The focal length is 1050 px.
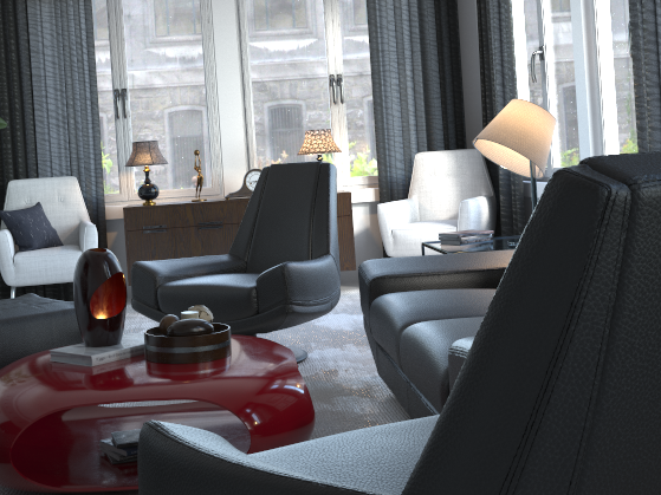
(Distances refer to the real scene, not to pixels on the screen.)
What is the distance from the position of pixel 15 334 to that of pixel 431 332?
152 centimetres

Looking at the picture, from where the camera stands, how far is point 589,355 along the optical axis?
114cm

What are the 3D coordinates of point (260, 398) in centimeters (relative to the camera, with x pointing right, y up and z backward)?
(-18, -38, -266)

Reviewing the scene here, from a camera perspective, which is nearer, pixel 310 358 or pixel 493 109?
pixel 310 358

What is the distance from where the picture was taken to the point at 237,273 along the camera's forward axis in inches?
181

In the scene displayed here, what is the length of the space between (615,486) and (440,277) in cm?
257

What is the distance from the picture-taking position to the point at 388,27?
22.2ft

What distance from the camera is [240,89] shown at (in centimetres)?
681

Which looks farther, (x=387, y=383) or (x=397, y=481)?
(x=387, y=383)

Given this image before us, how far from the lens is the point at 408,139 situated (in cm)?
680

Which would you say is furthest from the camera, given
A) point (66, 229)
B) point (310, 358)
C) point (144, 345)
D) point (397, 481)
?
point (66, 229)

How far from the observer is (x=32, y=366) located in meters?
2.94

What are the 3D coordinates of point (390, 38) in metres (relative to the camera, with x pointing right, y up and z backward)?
(0.39, 1.35, -6.76)

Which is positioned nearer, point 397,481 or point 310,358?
point 397,481

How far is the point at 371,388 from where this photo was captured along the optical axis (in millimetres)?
3805

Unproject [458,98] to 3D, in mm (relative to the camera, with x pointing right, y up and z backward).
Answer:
(825, 969, -6856)

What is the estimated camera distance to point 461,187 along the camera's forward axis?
21.7ft

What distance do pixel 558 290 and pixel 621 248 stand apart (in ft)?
0.25

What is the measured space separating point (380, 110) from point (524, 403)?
5706mm

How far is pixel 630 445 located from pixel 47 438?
93.2 inches

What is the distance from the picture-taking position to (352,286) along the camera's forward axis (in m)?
6.74

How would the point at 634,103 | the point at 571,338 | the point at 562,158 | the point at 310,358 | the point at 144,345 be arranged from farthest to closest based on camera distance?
the point at 562,158 > the point at 634,103 > the point at 310,358 > the point at 144,345 > the point at 571,338

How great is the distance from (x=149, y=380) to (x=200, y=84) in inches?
172
